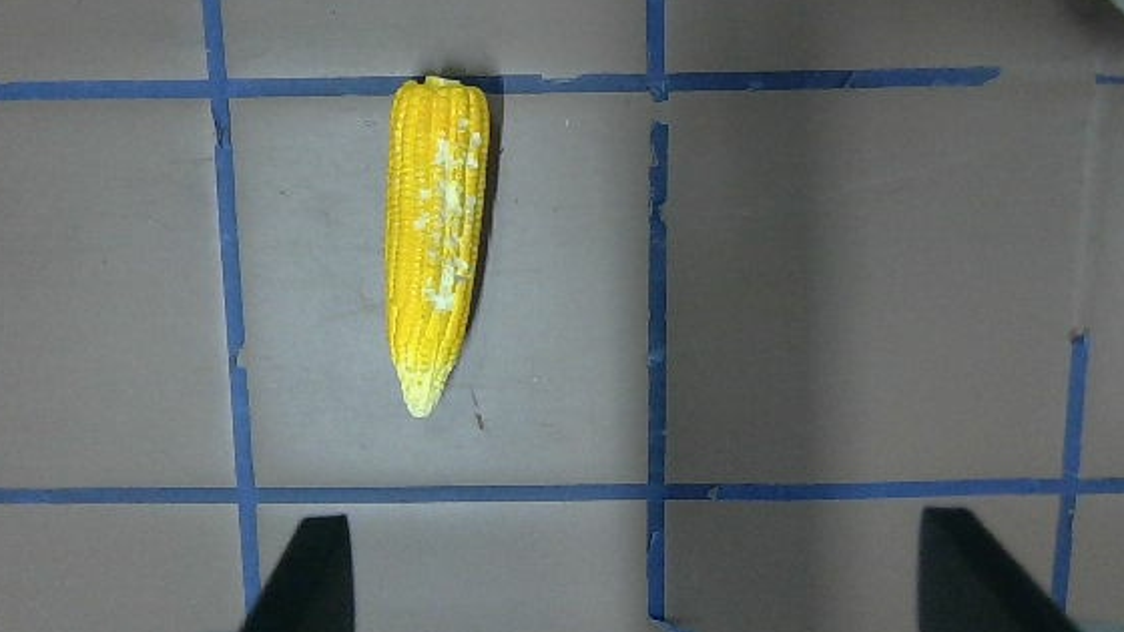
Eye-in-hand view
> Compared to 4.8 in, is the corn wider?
No
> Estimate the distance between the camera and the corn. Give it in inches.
18.6 in
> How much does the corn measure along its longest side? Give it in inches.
7.2 in
